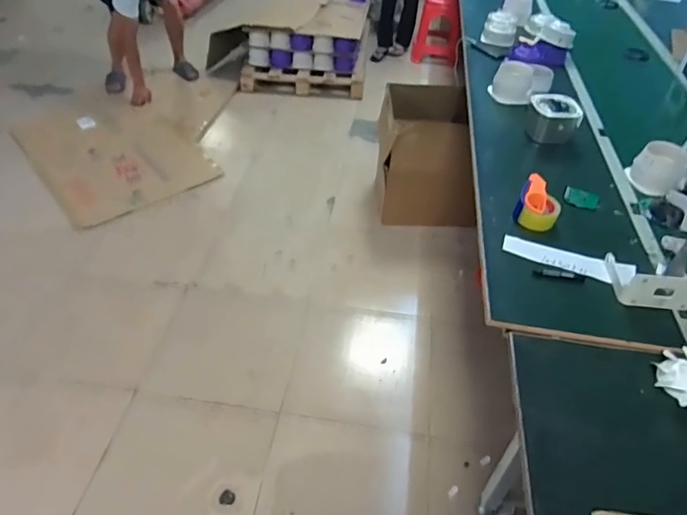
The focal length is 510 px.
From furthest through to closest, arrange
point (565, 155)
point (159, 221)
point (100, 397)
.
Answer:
point (159, 221) > point (100, 397) > point (565, 155)

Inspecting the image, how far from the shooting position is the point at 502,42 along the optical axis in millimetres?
2156

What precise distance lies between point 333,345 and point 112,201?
1381 millimetres

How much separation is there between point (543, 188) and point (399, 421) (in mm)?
913

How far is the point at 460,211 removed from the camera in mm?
2340

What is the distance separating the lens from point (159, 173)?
274.9 cm

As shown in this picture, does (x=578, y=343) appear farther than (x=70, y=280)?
No

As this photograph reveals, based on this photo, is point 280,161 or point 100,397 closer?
point 100,397

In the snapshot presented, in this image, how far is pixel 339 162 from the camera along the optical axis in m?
2.85

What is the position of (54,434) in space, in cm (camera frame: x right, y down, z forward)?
(-94.9, 58.1, 166.9)

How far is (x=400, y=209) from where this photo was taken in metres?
2.35

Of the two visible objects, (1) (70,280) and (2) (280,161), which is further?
(2) (280,161)

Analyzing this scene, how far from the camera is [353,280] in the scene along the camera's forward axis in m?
2.20

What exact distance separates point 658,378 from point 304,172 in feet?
7.01

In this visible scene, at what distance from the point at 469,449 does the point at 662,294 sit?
822 millimetres

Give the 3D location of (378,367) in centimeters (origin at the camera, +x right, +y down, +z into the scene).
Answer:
(12.7, 40.5, 186.6)

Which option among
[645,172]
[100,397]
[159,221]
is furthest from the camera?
[159,221]

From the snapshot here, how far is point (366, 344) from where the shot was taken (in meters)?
1.94

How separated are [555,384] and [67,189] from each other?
246.0 cm

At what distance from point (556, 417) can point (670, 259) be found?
556 mm

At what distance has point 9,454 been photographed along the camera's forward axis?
5.299 ft

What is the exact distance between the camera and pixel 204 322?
203.7 cm

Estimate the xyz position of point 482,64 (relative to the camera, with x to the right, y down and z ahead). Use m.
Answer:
(0.572, -0.795, 2.094)
